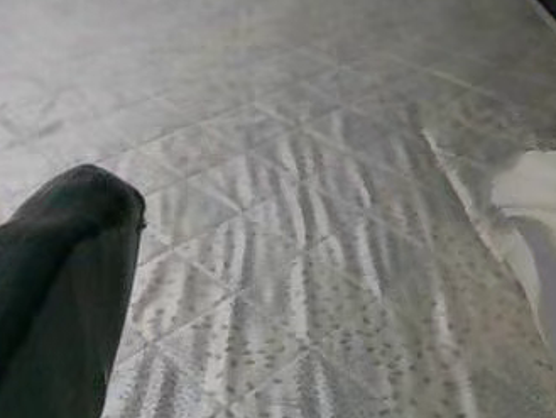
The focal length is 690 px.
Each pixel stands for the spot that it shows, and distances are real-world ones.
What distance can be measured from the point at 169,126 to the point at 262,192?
0.658 ft

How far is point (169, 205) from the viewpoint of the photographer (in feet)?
2.672

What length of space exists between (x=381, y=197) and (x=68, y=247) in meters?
0.773

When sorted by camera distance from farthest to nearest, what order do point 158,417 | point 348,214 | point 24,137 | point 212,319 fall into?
1. point 24,137
2. point 348,214
3. point 212,319
4. point 158,417

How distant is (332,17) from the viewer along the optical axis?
127.4cm

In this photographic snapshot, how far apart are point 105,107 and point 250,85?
0.717 ft

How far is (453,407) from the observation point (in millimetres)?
597

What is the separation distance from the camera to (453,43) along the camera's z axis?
1.191m

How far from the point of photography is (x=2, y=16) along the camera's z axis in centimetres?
124.9

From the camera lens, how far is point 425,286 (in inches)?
28.08

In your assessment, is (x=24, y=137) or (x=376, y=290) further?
(x=24, y=137)

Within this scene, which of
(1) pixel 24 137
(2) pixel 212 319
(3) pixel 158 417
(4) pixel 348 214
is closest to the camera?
(3) pixel 158 417

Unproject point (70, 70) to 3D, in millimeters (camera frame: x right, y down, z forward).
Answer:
(-325, -218, 1083)

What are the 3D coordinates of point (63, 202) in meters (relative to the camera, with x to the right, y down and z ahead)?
(-0.025, -0.001, 0.083)

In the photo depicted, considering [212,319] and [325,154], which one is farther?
[325,154]

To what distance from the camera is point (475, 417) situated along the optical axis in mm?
590

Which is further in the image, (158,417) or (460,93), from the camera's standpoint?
(460,93)

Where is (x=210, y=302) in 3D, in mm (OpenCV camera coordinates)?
(-66, 91, 690)

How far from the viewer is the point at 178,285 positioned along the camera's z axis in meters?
0.709

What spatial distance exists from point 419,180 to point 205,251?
0.960 ft

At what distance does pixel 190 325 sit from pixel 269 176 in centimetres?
26.1

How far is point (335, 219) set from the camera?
0.799 m

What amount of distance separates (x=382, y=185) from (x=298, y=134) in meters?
0.155
